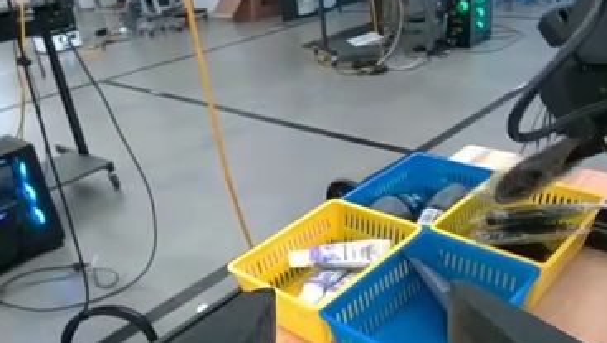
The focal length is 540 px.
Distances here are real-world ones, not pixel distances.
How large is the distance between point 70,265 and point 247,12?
4929mm

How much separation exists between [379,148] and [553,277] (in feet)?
8.059

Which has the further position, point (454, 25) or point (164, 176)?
point (454, 25)

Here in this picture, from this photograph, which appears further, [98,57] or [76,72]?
[98,57]

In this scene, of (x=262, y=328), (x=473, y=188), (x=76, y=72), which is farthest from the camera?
(x=76, y=72)

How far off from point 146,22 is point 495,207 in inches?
259.07

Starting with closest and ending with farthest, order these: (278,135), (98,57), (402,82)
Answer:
(278,135)
(402,82)
(98,57)

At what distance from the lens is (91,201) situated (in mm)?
2711

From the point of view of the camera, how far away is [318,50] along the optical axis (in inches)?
194.96

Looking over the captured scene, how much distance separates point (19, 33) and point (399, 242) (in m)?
2.371

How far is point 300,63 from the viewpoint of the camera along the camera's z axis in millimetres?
4768

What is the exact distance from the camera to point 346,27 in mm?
5223

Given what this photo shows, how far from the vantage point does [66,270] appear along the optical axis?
214.0 centimetres

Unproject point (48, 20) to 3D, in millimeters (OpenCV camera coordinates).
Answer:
(-1146, -675, 2455)

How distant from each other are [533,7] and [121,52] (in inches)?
172.31

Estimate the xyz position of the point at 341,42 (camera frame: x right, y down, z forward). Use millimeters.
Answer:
(333, -1122, 4760)

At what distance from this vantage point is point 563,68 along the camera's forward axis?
35.9cm

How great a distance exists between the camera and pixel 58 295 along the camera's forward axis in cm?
198.5

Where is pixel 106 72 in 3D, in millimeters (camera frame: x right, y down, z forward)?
(-1891, -949, 5225)

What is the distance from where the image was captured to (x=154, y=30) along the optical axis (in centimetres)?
663.2

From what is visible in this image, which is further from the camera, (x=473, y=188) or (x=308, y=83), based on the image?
(x=308, y=83)

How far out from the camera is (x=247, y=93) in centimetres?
414.5

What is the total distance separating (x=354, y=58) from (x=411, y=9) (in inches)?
27.89
